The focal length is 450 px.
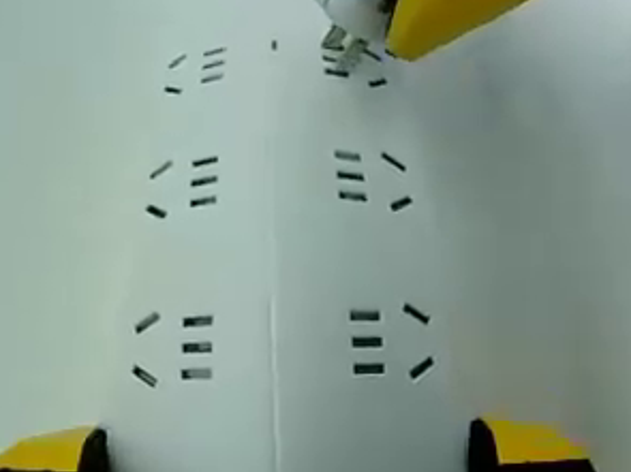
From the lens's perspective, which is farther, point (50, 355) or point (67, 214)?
point (67, 214)

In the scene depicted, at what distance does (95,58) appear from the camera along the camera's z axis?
17.9 cm

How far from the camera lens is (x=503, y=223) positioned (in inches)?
6.02

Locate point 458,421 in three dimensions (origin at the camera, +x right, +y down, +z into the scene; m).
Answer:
(0.035, 0.045, 0.099)

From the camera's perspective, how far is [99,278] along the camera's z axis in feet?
0.451

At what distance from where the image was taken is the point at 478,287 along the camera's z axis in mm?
143

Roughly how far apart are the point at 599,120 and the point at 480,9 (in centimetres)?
13.1

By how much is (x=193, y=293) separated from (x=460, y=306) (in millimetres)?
84

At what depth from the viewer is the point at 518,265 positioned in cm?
14.7

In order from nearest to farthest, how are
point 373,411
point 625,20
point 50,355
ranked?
1. point 373,411
2. point 50,355
3. point 625,20

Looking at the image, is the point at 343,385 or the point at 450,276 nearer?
the point at 343,385

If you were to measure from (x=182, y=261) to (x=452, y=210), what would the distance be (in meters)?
0.094

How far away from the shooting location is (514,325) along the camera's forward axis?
0.138 metres

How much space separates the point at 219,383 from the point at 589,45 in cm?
24.7

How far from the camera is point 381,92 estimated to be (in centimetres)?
13.4

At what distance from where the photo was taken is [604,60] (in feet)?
0.652

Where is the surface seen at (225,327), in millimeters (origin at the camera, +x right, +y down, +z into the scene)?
(-20, 21, 101)

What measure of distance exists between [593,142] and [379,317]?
142 mm

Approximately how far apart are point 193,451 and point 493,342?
0.096 meters

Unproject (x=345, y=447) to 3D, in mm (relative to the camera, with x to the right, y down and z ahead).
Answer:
(7, 46, 91)

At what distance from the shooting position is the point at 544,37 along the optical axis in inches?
7.91

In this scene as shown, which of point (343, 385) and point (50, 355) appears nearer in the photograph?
point (343, 385)

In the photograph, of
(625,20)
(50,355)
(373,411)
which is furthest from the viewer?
(625,20)
